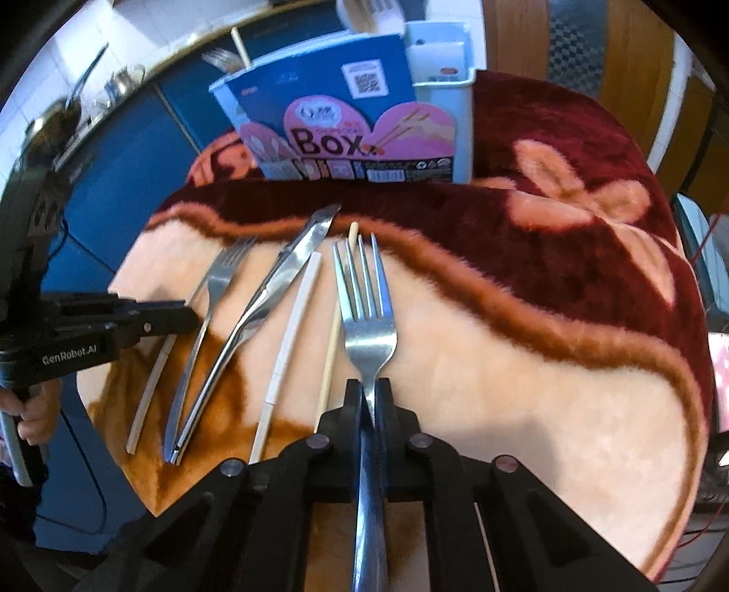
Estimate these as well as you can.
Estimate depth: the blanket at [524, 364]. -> 4.4in
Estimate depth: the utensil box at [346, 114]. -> 5.2in
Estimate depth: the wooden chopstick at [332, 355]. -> 5.2in
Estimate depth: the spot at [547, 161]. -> 6.7in
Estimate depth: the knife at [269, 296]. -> 6.1in
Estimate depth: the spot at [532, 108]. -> 8.0in
